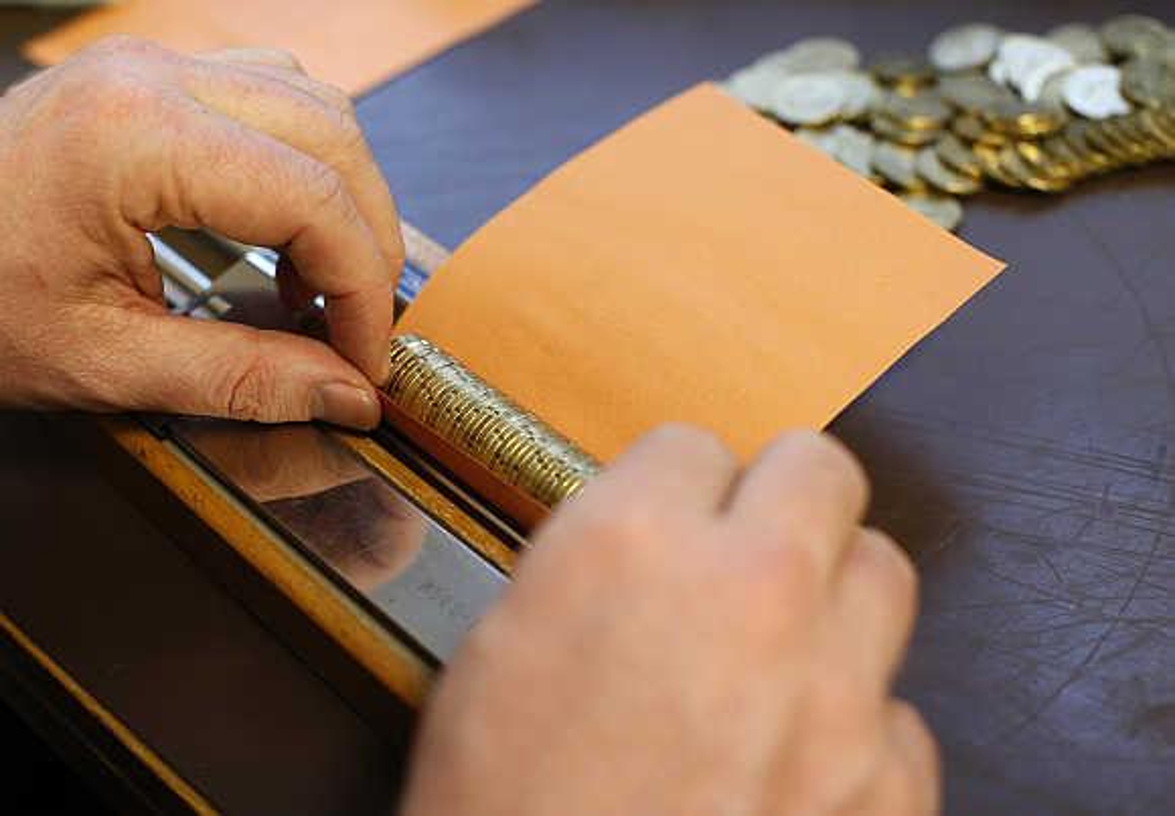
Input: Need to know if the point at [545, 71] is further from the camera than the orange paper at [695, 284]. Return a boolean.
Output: true
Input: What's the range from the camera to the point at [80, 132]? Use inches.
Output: 17.9in
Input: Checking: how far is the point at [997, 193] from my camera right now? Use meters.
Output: 0.563m
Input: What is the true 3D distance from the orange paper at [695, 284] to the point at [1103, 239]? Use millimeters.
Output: 120mm
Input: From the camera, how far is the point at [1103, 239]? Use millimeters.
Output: 546mm
